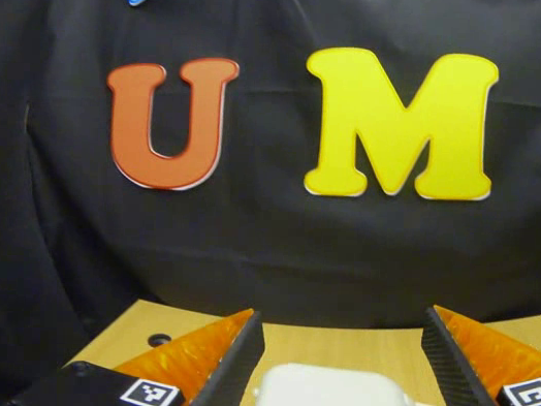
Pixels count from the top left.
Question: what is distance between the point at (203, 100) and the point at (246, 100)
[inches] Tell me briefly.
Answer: That's roughly 3.4 inches.

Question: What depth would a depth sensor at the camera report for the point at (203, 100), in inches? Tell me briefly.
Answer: 23.3 inches or so.

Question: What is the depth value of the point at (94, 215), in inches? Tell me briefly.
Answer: Close to 28.0 inches.

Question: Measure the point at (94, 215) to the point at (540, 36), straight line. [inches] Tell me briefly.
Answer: I get 41.3 inches.

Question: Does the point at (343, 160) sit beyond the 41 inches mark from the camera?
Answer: no

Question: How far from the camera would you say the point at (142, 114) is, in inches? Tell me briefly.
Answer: About 24.9 inches.

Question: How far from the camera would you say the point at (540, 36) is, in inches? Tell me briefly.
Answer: Roughly 14.7 inches from the viewpoint.

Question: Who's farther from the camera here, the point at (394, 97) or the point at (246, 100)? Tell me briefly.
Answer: The point at (246, 100).

